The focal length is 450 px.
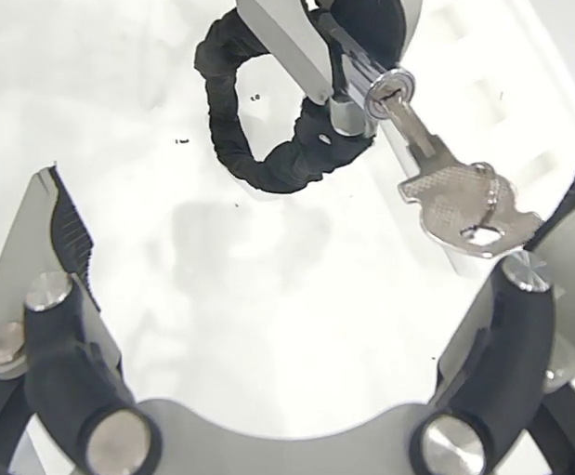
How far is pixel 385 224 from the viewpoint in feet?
1.462

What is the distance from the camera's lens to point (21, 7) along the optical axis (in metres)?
0.378

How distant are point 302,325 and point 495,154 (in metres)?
0.253

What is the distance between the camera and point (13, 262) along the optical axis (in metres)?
0.097

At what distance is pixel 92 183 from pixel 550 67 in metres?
0.470

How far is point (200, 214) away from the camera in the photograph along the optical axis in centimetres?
41.5

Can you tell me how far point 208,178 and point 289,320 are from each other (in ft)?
0.492

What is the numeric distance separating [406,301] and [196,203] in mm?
224

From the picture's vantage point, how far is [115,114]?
398mm

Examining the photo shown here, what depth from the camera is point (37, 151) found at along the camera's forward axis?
0.388m

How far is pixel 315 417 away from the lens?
1.435 ft

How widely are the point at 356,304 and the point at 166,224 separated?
192 mm

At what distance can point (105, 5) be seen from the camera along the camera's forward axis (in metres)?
0.391

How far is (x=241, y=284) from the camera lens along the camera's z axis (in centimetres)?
42.3

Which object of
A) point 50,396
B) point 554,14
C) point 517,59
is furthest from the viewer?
point 554,14

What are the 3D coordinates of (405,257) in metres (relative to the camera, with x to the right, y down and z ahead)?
(0.113, 0.018, 0.450)

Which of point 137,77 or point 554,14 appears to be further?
point 554,14

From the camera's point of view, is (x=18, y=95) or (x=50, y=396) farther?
(x=18, y=95)

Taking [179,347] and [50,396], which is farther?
[179,347]

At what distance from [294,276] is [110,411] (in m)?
0.363

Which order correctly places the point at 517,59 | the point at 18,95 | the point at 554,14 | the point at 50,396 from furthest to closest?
the point at 554,14
the point at 517,59
the point at 18,95
the point at 50,396

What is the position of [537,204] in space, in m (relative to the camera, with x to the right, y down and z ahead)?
(0.251, -0.032, 0.442)

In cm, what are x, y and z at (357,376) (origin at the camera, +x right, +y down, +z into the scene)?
(6.2, 12.6, 44.3)
